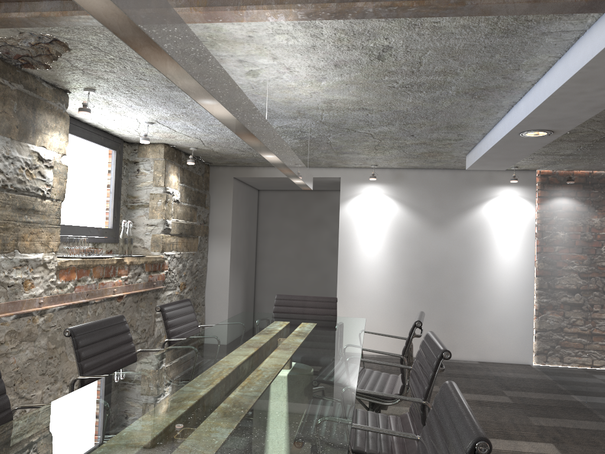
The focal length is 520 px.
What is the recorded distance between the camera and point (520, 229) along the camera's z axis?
19.1 ft

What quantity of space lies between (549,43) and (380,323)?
163 inches

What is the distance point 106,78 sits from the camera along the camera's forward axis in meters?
3.08

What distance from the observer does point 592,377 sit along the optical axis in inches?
165

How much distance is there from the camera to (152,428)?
4.58 feet

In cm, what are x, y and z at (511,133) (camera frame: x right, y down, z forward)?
(140, -63, 350)

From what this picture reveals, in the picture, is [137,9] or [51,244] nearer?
[137,9]

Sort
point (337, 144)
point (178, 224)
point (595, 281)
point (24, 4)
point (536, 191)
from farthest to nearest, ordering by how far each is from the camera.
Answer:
point (536, 191), point (178, 224), point (337, 144), point (595, 281), point (24, 4)

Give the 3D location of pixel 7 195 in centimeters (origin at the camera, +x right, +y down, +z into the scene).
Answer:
(-161, -17, 286)

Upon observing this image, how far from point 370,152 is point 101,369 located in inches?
137

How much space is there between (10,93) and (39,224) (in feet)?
2.54

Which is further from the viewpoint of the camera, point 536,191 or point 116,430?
point 536,191

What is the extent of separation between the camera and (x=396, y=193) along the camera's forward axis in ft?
19.8

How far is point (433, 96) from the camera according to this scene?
320 cm

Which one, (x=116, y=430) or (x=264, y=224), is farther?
(x=264, y=224)

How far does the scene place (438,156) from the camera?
5.23 meters

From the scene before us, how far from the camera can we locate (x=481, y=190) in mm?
5908

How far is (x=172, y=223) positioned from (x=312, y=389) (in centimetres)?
364

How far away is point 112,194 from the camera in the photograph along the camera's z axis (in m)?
4.76

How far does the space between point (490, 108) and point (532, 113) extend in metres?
0.46

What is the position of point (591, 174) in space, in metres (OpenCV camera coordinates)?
(2.39, -0.43, 4.34)

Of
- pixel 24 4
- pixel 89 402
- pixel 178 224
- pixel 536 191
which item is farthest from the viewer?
pixel 536 191

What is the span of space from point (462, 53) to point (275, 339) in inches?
67.4
